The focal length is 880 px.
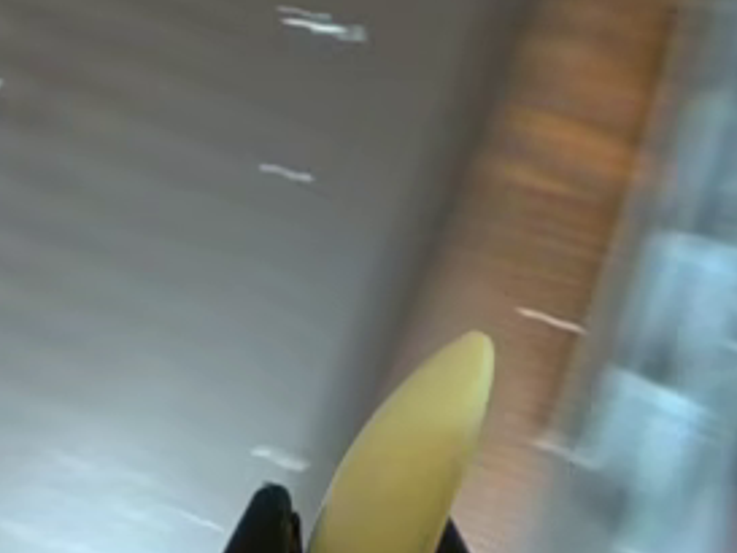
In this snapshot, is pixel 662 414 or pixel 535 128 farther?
pixel 535 128

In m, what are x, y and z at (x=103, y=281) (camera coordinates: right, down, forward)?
(-0.094, 0.002, 0.308)

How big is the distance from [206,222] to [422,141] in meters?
0.080

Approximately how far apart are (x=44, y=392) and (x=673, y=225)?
0.219 meters

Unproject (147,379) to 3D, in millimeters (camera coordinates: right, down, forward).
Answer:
(-79, 36, 310)

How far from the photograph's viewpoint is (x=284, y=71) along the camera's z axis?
301 millimetres

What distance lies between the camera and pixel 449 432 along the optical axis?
0.290 feet

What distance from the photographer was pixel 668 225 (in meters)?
0.256

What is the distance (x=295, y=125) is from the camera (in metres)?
0.302

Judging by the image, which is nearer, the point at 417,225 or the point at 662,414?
the point at 662,414

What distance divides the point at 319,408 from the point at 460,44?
0.135 meters

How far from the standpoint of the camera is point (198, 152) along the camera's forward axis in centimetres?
30.3

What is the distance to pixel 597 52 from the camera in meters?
0.299

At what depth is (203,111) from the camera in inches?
11.90

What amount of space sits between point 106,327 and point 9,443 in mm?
56

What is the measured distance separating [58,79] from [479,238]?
0.519ft

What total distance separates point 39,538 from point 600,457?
20.0cm

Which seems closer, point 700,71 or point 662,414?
point 662,414

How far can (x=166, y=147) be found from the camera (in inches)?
11.94

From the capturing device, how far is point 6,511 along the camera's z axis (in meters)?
0.315

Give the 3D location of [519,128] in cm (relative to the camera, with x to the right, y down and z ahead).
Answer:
(5.1, -5.1, 30.1)
